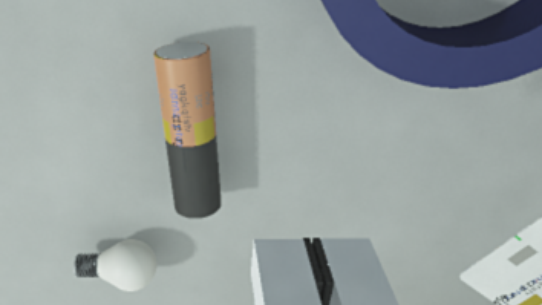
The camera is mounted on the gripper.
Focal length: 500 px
If I'm looking through this camera, how far away is pixel (x=158, y=132)?
Answer:
8.3 inches
Report the point-to-point distance between the battery seen at (x=189, y=126) and pixel (x=242, y=111).
Answer:
1.2 inches
Of the bulb seen at (x=120, y=265) and the battery seen at (x=189, y=126), which has the smaller depth?
Answer:
The battery
How far is the bulb seen at (x=120, y=265) to pixel (x=437, y=62)?
Answer:
6.1 inches
i need the depth for pixel (x=159, y=157)
Answer:
8.5 inches
Check if pixel (x=437, y=62) is closer to camera than pixel (x=469, y=170). True or false?
Answer:
True
What's the range from the camera to pixel (x=412, y=235)?
Answer:
9.6 inches
Need depth of pixel (x=320, y=167) from the camera.
Answer:
8.8 inches
